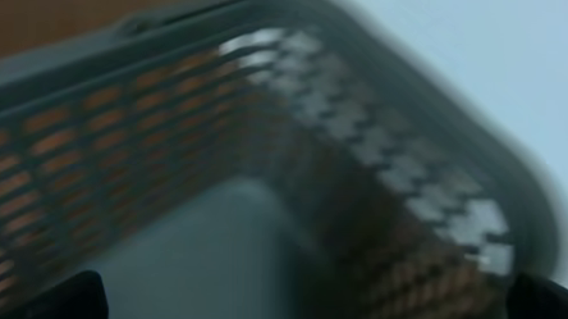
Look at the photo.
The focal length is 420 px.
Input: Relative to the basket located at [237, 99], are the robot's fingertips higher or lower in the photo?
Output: lower
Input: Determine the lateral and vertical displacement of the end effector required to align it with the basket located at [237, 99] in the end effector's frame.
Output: 6 cm left, 6 cm down
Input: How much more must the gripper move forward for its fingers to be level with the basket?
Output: 31 cm
